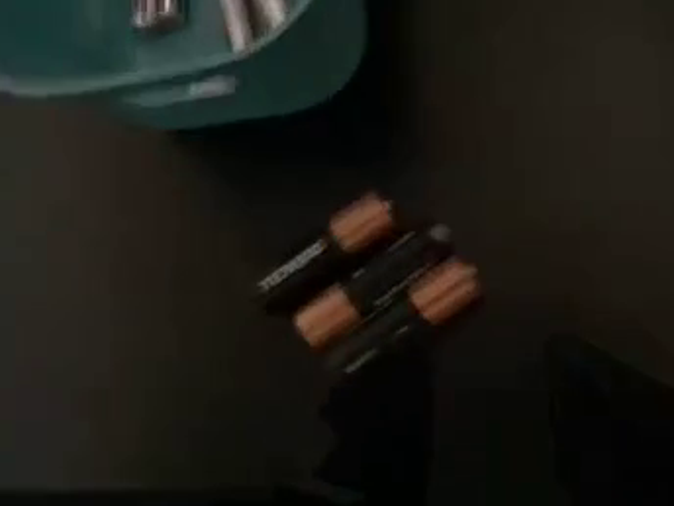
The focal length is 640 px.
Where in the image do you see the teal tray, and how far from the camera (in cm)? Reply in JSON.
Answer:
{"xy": [161, 4], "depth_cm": 22.5}

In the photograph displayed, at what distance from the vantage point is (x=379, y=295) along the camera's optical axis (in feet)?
0.63

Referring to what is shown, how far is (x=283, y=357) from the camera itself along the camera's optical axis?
205mm

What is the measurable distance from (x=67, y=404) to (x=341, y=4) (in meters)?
0.16

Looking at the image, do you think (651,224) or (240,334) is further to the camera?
(240,334)

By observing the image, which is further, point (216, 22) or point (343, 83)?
point (216, 22)

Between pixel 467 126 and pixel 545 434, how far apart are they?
9.5 centimetres

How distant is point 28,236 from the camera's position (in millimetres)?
245

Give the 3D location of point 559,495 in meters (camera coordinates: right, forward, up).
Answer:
(0.062, 0.170, -0.068)

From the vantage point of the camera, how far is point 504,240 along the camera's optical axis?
185mm

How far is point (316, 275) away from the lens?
0.20 m

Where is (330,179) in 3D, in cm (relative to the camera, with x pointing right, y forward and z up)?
(-0.1, 20.7, 2.4)

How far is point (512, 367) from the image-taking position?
7.06 inches

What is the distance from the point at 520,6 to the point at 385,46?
45mm

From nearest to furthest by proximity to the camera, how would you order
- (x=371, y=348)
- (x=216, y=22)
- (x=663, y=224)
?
(x=663, y=224) < (x=371, y=348) < (x=216, y=22)

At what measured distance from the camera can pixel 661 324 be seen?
0.546ft

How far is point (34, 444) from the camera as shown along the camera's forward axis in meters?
0.23

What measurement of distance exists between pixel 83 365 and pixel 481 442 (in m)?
0.14
